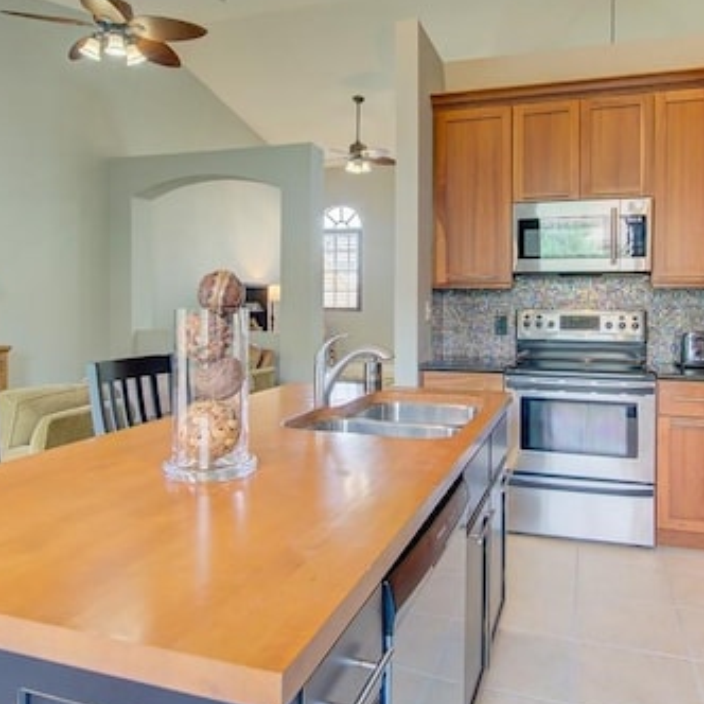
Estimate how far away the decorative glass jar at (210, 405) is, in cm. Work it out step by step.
Opposite edges: (204, 308), (209, 481)
Actual size ≈ 36.3 cm
Apparent size = √((209 - 204)² + (481 - 308)²) = 173 px
Focal length ≈ 640 px
Depth = focal length × actual size / apparent size = 640 × 36.3 / 173 = 134.3 cm
